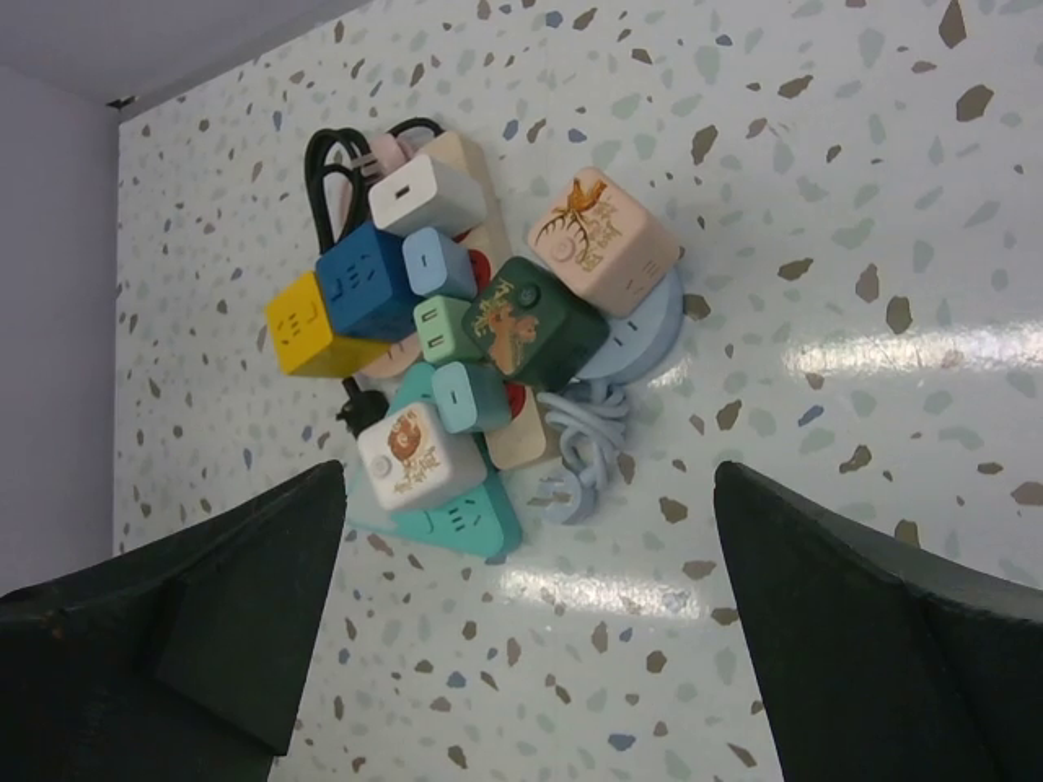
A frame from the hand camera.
Pick the item nearer the photo's right edge: the lion cube @ (409, 458) or the pink cube @ (590, 237)?
The pink cube.
Taking image rows numbered from the bottom, is the row of the pink cube @ (590, 237) minus the row of the lion cube @ (409, 458) negative or positive?
Positive.
Consider two statements: the lion cube @ (409, 458) is to the right of the pink cube @ (590, 237), and the lion cube @ (409, 458) is to the left of the pink cube @ (590, 237). Which statement holds, the second claim or the first claim?
The second claim.
